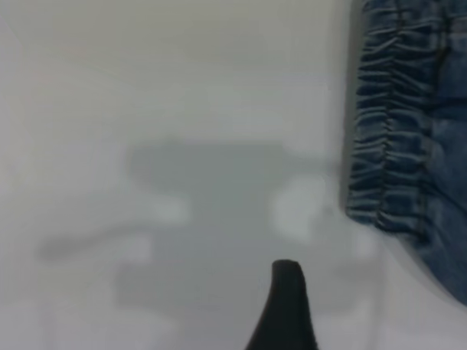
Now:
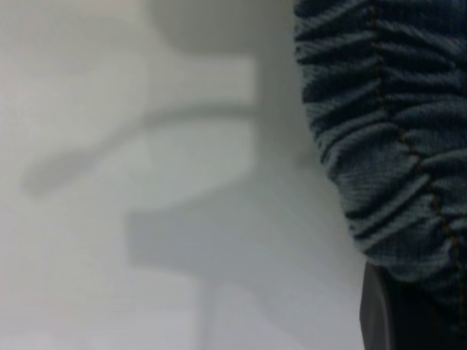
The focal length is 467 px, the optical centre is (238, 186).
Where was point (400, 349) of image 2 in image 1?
on the gripper
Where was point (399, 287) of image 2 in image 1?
on the gripper
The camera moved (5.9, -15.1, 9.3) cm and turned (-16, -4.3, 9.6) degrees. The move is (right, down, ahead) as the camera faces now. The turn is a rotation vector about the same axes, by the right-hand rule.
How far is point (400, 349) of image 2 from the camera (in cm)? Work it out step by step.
Match in image 1: it moves with the camera, so can't triangulate
Estimated depth: about 8.5 cm
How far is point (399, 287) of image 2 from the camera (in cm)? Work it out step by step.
Match in image 1: it moves with the camera, so can't triangulate
Estimated depth: about 10.8 cm
